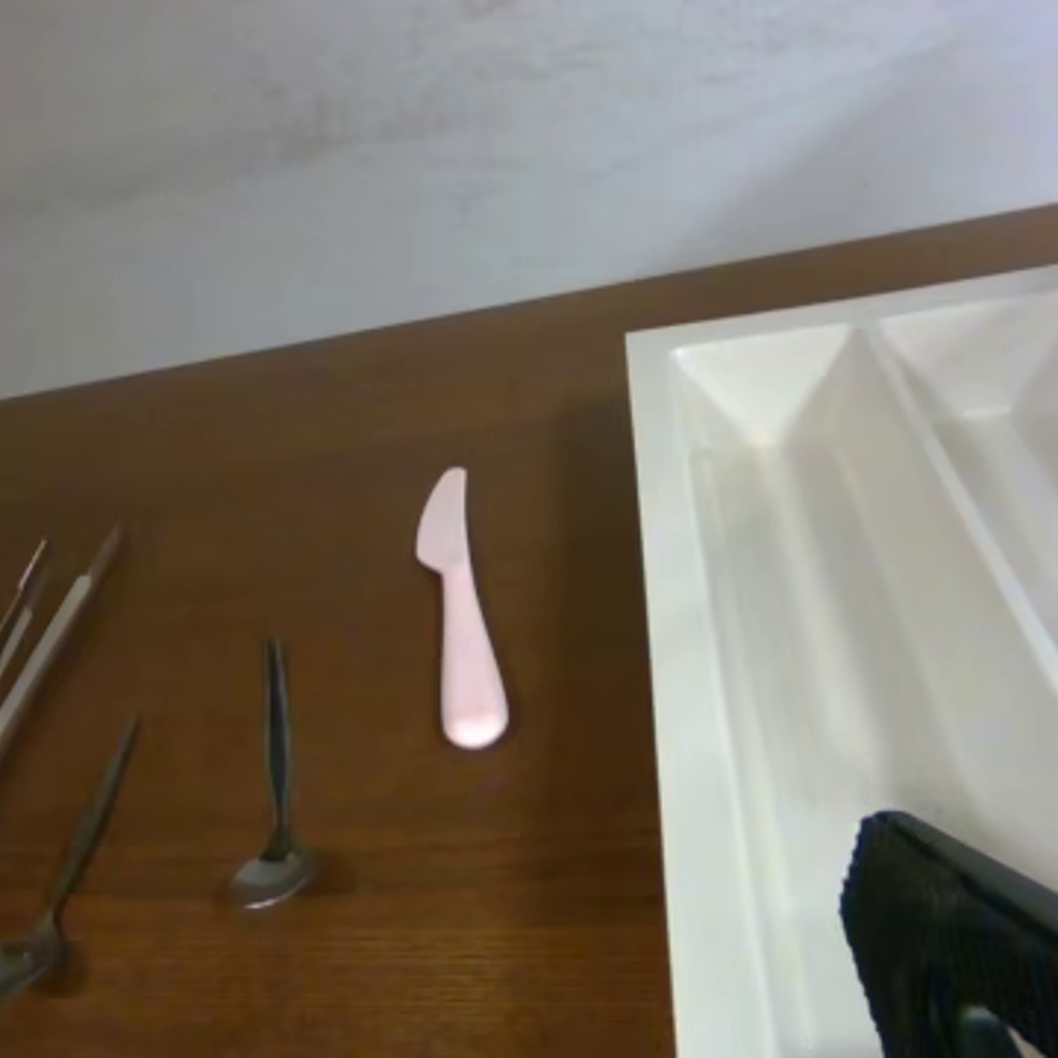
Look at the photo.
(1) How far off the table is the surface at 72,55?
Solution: 19.2 cm.
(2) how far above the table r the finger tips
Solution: 15.6 cm.
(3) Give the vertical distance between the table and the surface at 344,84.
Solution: 14.2 cm.
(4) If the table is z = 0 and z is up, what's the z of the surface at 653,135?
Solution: 8.0 cm.
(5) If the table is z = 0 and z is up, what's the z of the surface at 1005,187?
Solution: 1.6 cm.
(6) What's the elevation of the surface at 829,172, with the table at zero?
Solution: 4.1 cm.
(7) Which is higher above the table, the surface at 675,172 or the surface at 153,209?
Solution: The surface at 153,209.
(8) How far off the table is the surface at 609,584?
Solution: 0.0 cm.
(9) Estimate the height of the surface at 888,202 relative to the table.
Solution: 1.9 cm.
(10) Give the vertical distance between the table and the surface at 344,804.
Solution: 0.0 cm.
